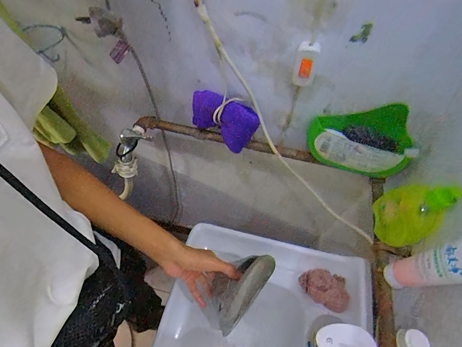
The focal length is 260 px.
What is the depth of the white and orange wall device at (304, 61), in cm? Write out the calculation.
Opposite edges: (309, 41), (299, 86)
Real size ≈ 7.3 cm
Apparent size = √((309 − 299)² + (86 − 41)²) = 46 px
Depth = focal length × real size / apparent size = 260 × 7.3 / 46 = 41.3 cm
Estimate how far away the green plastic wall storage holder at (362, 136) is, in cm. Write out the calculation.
Opposite edges: (310, 154), (411, 137)
Real size ≈ 19.0 cm
Apparent size = √((411 − 310)² + (154 − 137)²) = 102 px
Depth = focal length × real size / apparent size = 260 × 19.0 / 102 = 48.4 cm
